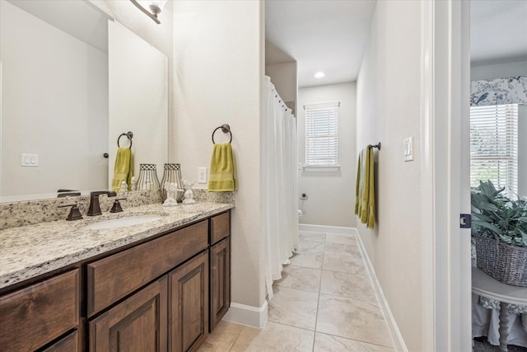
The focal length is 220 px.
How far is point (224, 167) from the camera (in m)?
1.543
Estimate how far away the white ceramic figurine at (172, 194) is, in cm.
156.5
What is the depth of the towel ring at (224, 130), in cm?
160.9
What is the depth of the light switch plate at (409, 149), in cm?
119.4
